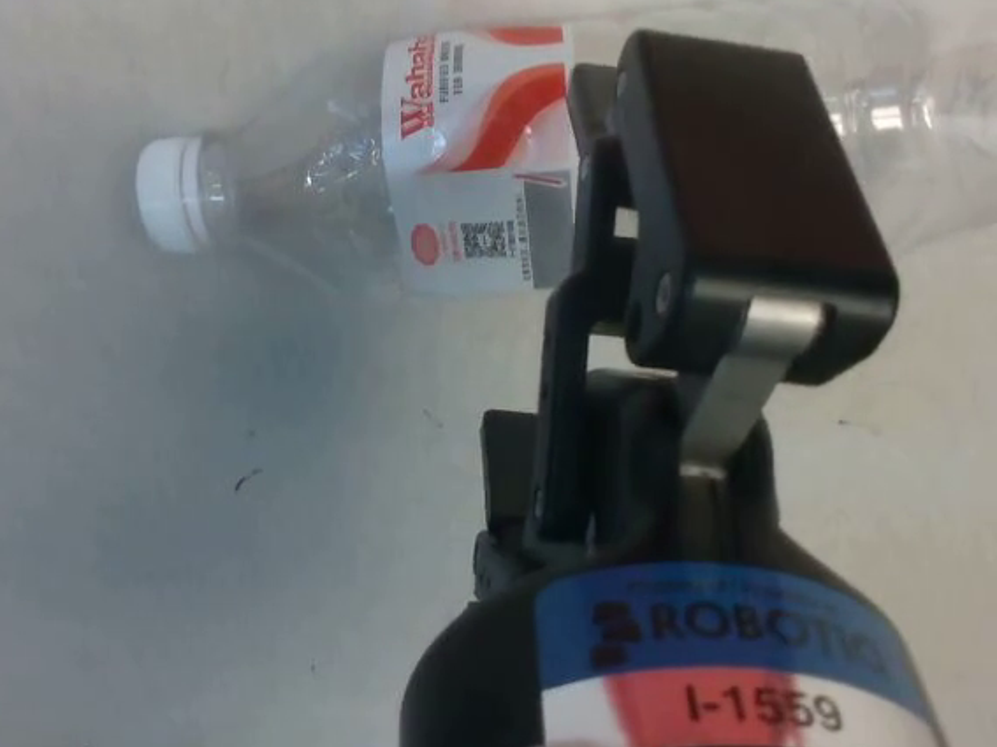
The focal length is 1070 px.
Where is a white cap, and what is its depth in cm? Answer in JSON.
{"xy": [171, 197], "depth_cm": 29.1}
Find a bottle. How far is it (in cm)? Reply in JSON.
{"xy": [412, 164], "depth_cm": 26.5}
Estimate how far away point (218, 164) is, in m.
0.293
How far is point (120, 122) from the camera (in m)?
0.313
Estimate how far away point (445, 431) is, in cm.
39.8
